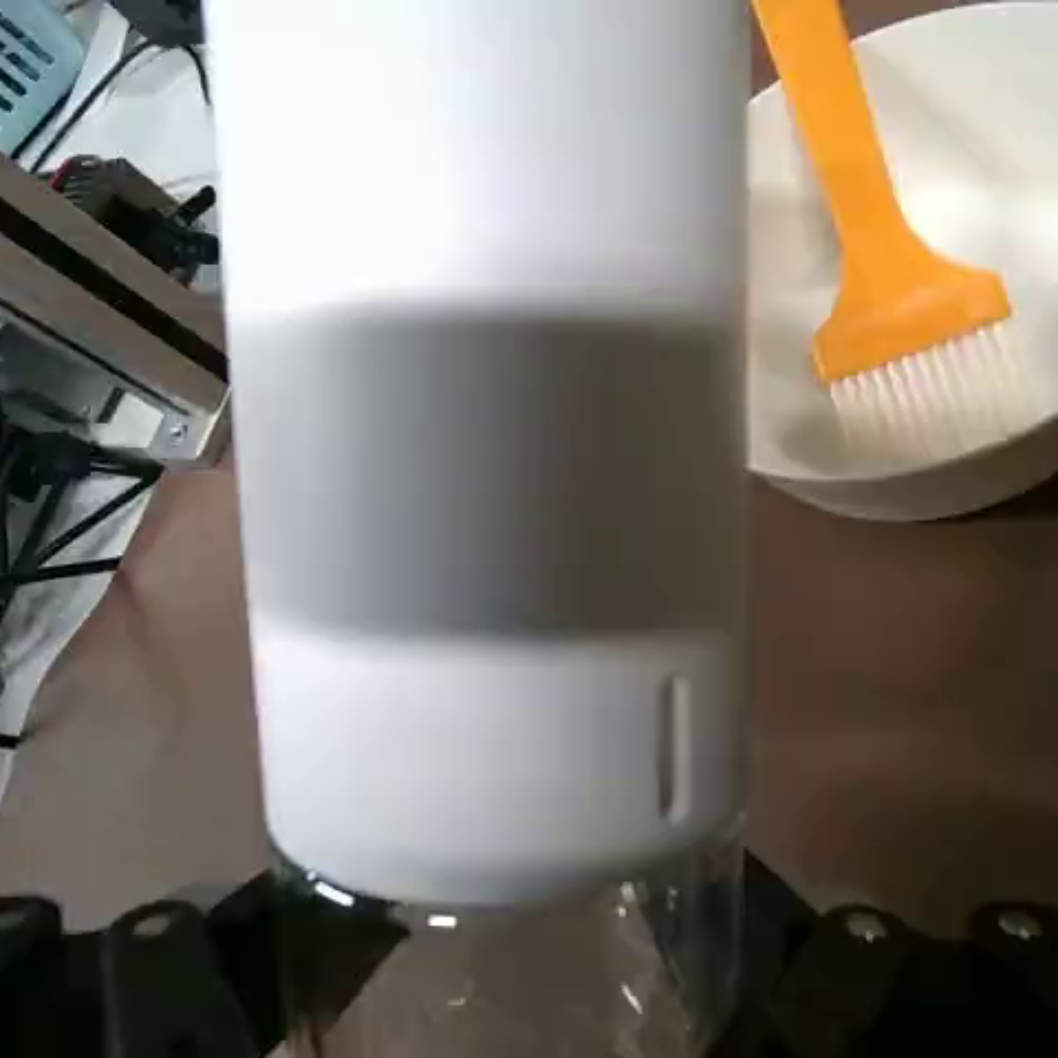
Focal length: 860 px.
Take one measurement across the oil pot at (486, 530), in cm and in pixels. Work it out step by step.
Real size: about 5.3 cm
Opposite edges: (243, 529), (741, 529)
Size in pixels = 741 - 243 = 498 px
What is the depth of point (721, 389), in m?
0.087
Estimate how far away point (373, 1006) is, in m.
0.097
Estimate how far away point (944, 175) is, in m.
0.207
